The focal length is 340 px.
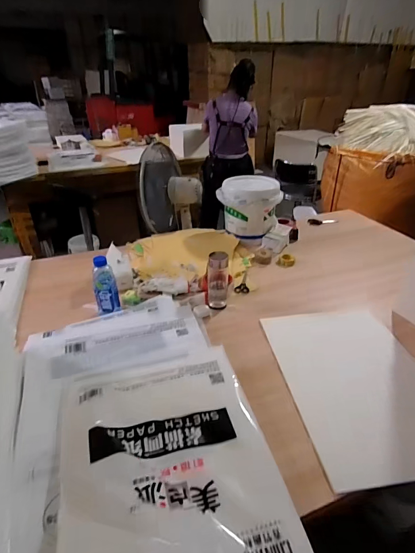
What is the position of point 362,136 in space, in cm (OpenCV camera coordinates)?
(104.0, -94.0, 225.0)

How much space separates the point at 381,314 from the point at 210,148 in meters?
1.890

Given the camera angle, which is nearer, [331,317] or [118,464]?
[118,464]

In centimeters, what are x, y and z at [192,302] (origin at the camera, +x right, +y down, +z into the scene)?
(-4.9, 8.4, 107.4)

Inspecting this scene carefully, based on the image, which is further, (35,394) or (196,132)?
(196,132)

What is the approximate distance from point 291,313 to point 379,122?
6.005 ft

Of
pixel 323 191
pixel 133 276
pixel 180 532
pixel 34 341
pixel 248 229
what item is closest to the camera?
pixel 180 532

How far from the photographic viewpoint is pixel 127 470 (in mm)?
563

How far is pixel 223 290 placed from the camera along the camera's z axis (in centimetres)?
107.3

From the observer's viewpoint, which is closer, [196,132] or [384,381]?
[384,381]

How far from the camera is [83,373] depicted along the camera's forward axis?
815 mm

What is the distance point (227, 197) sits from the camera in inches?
55.51

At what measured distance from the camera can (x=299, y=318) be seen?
102.5cm

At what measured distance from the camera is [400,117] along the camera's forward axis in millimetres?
2217

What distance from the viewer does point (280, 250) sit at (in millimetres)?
1422

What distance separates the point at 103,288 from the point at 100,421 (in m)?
0.441

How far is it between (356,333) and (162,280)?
61.3cm

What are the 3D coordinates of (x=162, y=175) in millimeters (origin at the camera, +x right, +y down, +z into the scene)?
(-205, -461, 1524)

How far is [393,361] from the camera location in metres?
0.835

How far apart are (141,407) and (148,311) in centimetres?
34.4

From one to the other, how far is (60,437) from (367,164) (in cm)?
221.9

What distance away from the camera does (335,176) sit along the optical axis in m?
2.273

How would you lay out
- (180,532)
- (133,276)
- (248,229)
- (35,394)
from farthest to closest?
(248,229) > (133,276) > (35,394) > (180,532)
